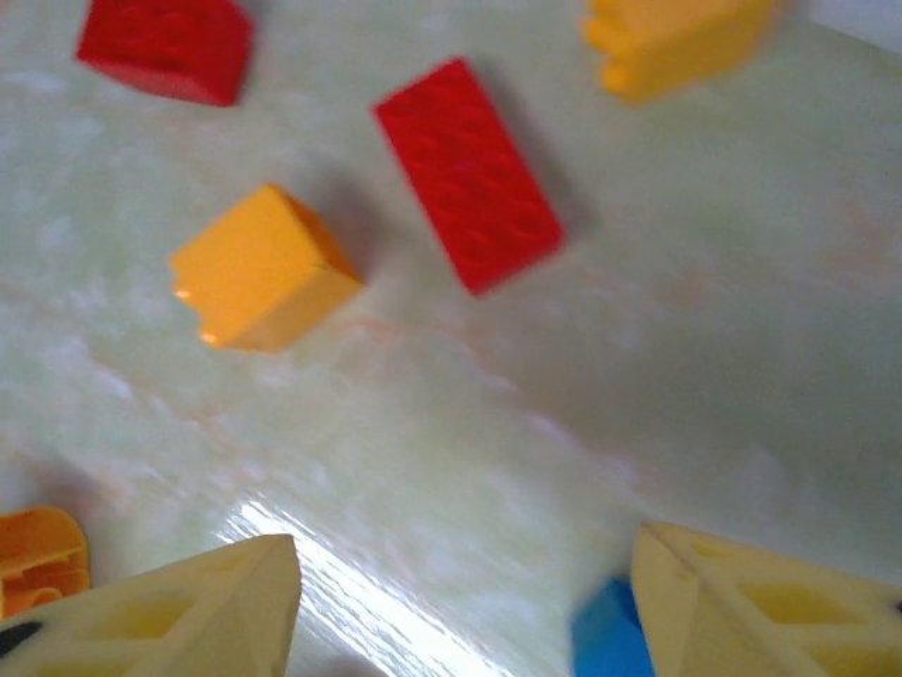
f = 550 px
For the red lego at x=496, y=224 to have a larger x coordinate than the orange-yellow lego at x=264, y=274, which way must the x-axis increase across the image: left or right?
right

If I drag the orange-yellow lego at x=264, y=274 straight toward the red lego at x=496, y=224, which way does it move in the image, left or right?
right

